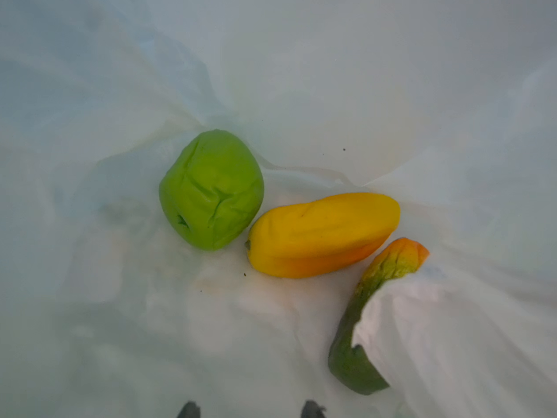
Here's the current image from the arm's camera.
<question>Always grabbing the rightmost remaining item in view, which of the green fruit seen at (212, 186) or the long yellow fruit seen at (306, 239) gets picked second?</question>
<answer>The green fruit</answer>
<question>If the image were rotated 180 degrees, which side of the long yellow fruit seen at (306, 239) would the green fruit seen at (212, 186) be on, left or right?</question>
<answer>Right</answer>
